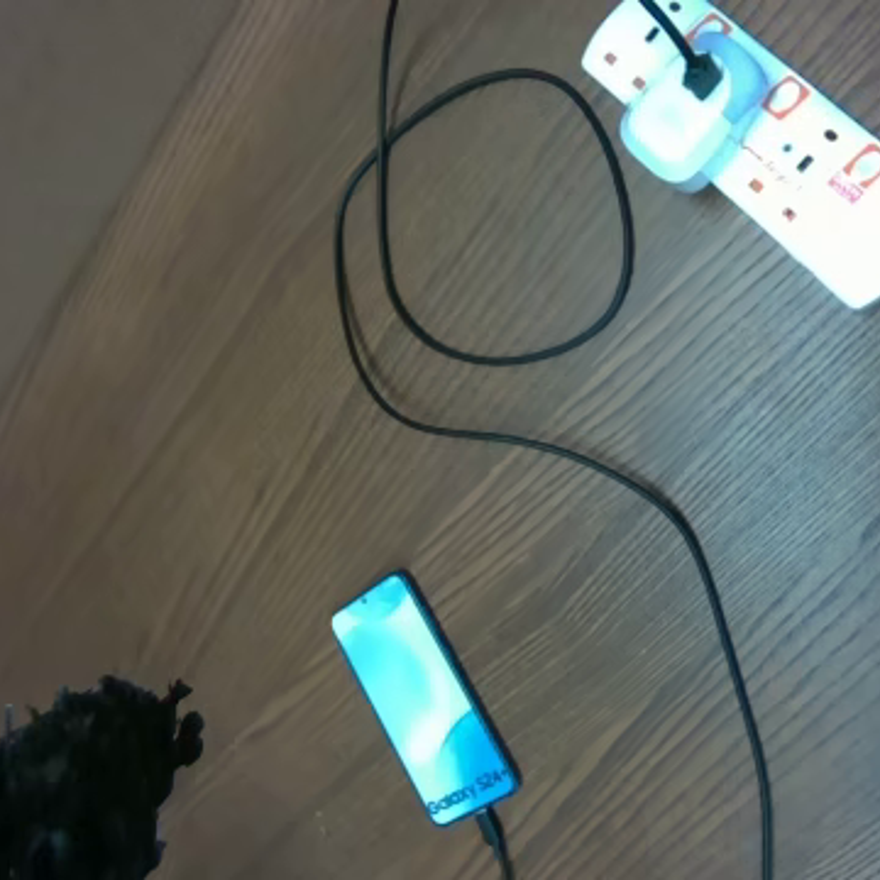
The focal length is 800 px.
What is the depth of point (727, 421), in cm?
43.4
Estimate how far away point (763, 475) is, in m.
0.428
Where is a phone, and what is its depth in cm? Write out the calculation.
Position in the image: (402, 658)
Opposite edges: (366, 593), (481, 809)
Size in the image = √((481 - 366)² + (809 - 593)²) = 245 px
Actual size ≈ 15.7 cm
Distance from the camera = focal length × actual size / size in the image = 800 × 15.7 / 245 = 51.3 cm
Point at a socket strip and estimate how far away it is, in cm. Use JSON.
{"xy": [837, 196], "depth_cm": 37.8}
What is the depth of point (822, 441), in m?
0.414
